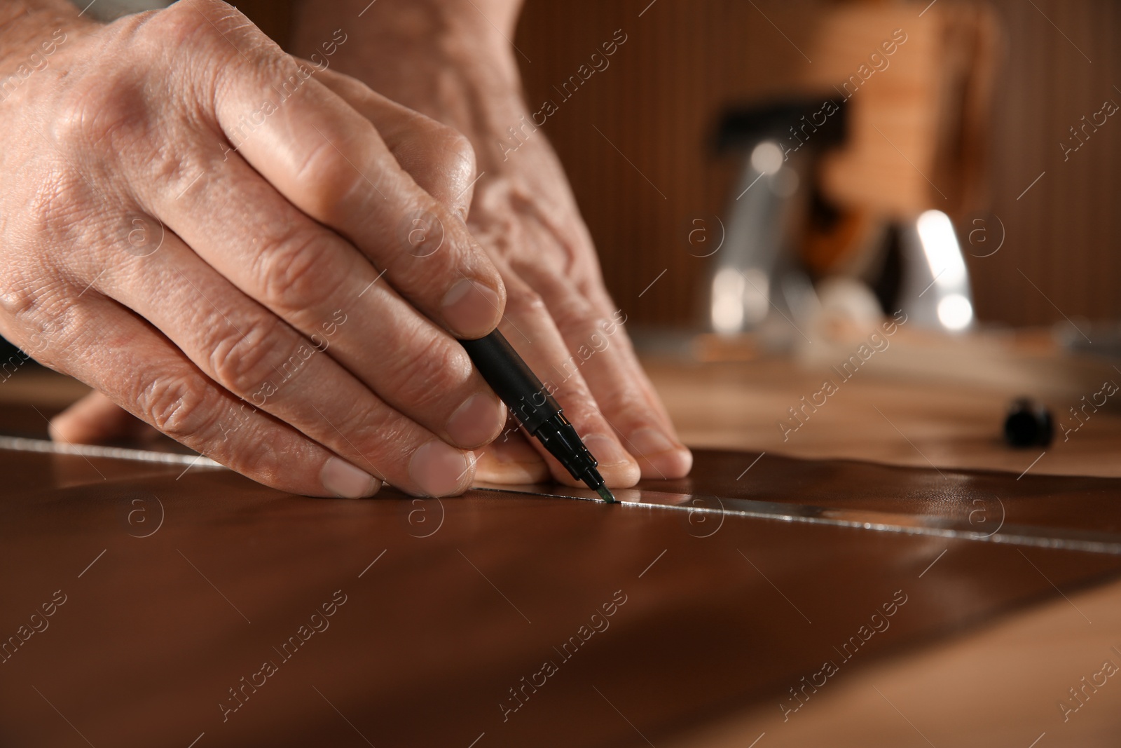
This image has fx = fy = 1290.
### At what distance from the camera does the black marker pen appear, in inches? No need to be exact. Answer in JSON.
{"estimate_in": 11}

